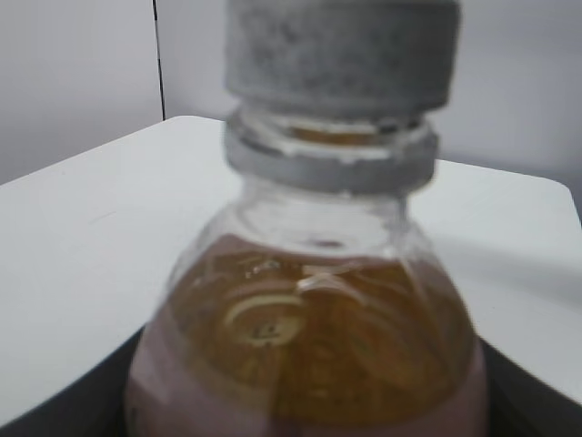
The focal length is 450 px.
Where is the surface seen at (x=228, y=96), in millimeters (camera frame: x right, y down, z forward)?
(-102, -176, 732)

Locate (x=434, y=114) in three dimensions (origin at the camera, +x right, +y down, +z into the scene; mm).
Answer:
(198, -124, 622)

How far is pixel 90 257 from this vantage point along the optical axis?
38.1 cm

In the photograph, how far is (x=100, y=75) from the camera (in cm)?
67.9

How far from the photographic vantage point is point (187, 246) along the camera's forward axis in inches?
15.85

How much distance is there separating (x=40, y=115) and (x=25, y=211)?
226 millimetres

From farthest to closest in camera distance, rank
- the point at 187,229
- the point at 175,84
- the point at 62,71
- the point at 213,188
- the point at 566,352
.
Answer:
the point at 175,84, the point at 62,71, the point at 213,188, the point at 187,229, the point at 566,352

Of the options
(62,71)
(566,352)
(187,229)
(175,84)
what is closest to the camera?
(566,352)

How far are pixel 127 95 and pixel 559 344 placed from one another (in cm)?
67.6

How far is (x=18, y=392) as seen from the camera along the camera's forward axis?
25.7 cm

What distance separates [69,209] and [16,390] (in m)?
0.226

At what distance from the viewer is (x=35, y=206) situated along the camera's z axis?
45.4cm

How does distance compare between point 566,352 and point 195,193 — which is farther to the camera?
point 195,193

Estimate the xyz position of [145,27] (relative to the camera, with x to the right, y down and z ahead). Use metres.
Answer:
(-0.234, -0.284, 0.728)

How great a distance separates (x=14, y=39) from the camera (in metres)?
0.557

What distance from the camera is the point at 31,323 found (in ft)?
1.008

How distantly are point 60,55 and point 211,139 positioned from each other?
0.228 meters

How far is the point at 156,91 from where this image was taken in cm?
78.5

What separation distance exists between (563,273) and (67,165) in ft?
1.770

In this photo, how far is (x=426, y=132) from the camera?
631 mm

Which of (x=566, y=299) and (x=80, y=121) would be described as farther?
(x=80, y=121)

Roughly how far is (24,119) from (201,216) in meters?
0.322

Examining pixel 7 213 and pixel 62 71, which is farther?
pixel 62 71
